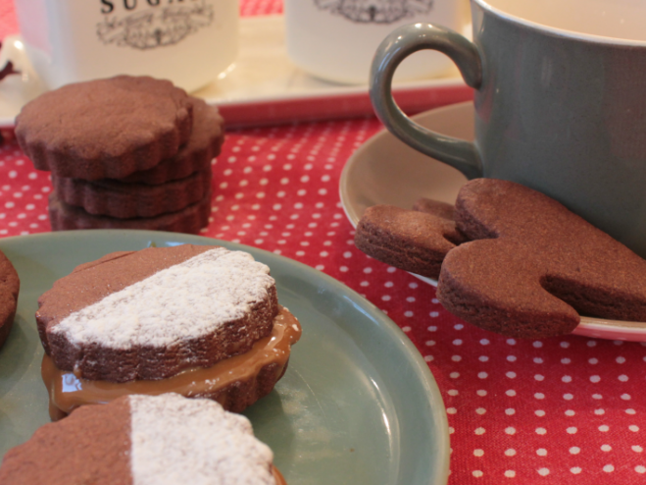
the depth at the gray ceramic cup? Tell me briefly.
=> 271 millimeters, roughly.
Of the white serving tray and the point at (x=480, y=350), which sits deeper in the scene? Tell me briefly.
=> Looks like the white serving tray.
How far apart, point to point, are the round chocolate cookie near (x=105, y=126) and the cup rim near (x=634, y=42)? Tell me briefly.
=> It's about 164 millimeters.
Where along the depth axis is the cup rim, counting from the camera? Tell me briefly.
=> Approximately 261 millimeters.
Looking at this photo, what's the depth of the round chocolate cookie near (x=105, y=126)? Tell me briefly.
=> I'd say 322 millimeters.
Looking at this photo, what's the depth of the point at (x=305, y=190)? Tell me briefly.
=> Maybe 380 millimeters.
